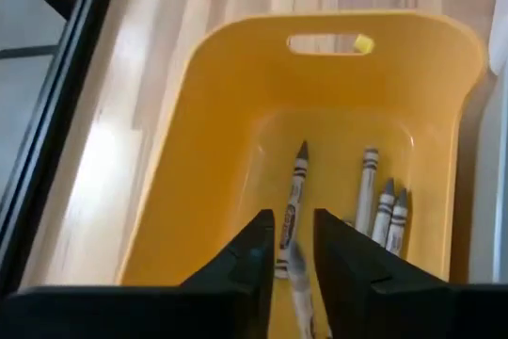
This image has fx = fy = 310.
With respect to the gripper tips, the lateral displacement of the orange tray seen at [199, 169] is 5.0 centimeters to the left.
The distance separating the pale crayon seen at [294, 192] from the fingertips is 9.4 centimeters.
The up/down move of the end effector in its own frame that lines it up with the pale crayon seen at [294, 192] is 2.7 centimeters down.
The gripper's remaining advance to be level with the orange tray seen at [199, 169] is 7.5 centimeters.
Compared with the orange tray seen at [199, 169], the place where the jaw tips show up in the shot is lower.
